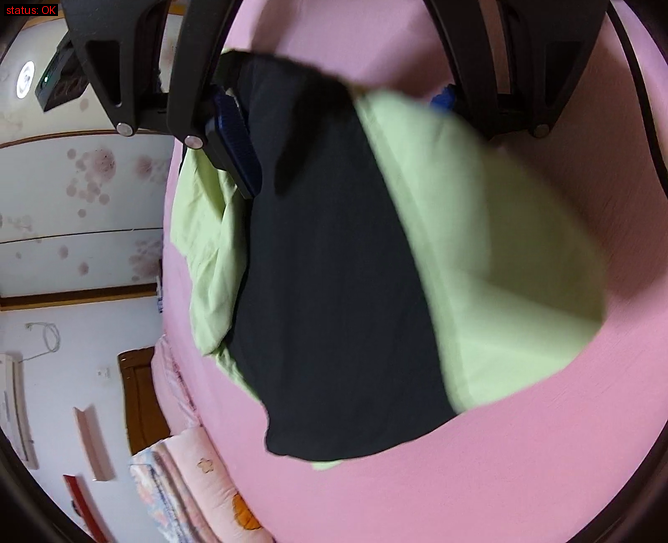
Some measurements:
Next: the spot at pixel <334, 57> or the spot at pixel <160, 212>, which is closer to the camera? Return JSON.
{"value": "spot at pixel <334, 57>"}
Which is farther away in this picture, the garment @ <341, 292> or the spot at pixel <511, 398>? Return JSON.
{"value": "garment @ <341, 292>"}
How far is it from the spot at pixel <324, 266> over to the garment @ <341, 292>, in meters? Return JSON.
{"value_m": 0.018}
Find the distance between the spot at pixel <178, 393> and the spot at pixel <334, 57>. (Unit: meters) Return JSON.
{"value_m": 1.426}
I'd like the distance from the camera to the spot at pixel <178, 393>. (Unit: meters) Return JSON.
{"value_m": 0.994}
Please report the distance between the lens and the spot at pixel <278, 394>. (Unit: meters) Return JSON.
{"value_m": 0.201}
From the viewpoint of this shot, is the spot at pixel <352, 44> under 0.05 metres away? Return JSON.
{"value": false}
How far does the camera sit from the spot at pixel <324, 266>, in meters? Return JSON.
{"value_m": 0.144}
